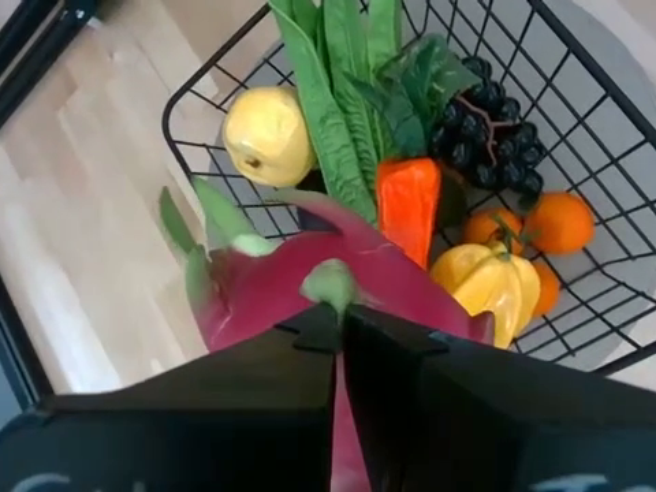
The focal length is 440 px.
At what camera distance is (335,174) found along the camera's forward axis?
0.29 m

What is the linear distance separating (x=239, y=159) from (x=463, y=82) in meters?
0.15

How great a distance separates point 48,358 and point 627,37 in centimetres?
70.1

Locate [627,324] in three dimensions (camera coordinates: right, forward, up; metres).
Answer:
(0.207, 0.315, -0.054)

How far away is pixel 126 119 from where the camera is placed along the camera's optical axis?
52.5 centimetres

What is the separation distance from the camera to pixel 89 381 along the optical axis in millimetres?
532

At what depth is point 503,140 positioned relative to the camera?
0.907 ft

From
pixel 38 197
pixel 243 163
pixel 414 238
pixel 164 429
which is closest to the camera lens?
pixel 164 429

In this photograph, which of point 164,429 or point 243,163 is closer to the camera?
point 164,429

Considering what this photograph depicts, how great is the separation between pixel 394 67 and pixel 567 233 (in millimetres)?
150

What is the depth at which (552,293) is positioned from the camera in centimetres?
29.2

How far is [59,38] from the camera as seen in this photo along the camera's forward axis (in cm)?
54.1

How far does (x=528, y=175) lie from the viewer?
284mm

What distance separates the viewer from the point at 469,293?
231mm

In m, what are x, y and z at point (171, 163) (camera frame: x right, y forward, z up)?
(-0.179, 0.495, 0.094)

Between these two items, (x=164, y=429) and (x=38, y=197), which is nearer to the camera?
(x=164, y=429)

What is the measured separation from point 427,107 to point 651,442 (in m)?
0.25
